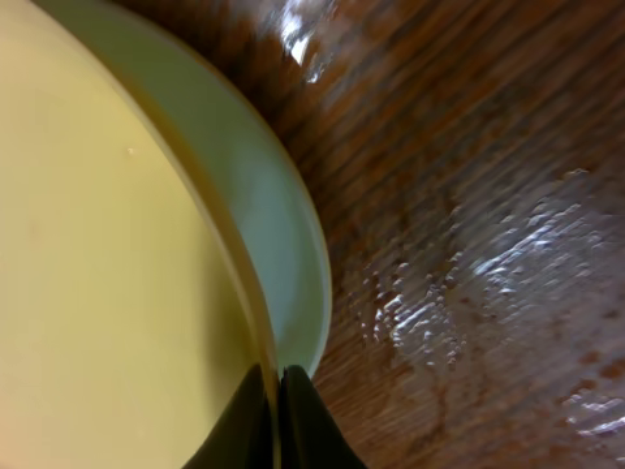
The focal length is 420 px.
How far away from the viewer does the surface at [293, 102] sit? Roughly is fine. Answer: Approximately 116 millimeters.
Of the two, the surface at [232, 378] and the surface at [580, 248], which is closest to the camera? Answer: The surface at [232, 378].
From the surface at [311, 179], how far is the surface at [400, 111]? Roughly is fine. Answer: Approximately 31 millimeters.
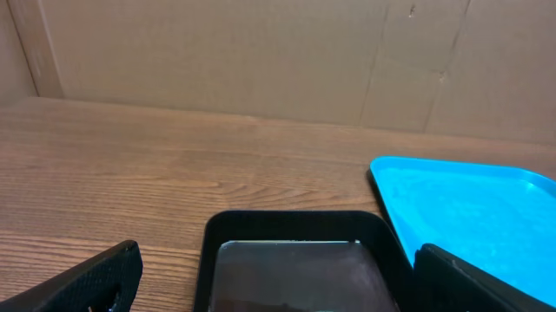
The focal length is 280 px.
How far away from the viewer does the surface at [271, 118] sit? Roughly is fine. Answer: Approximately 623 millimeters.
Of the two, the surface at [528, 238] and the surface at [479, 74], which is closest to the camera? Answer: The surface at [528, 238].
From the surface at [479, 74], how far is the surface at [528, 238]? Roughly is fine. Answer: Approximately 357 millimeters.
